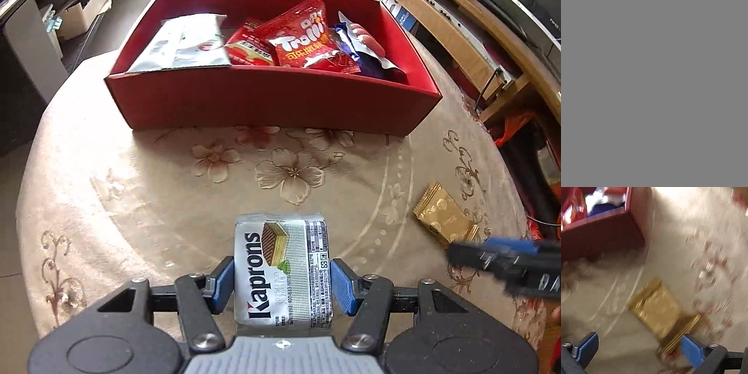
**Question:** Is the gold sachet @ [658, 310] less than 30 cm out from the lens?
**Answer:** Yes

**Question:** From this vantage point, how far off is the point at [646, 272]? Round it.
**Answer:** Roughly 21 cm from the viewpoint.

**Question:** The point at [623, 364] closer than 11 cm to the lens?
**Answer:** No

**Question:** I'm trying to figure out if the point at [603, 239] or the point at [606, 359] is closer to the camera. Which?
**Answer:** The point at [606, 359] is the nearer one.

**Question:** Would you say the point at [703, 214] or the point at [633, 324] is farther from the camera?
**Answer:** Probably the point at [703, 214].

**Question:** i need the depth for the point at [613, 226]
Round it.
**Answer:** Around 20 cm.

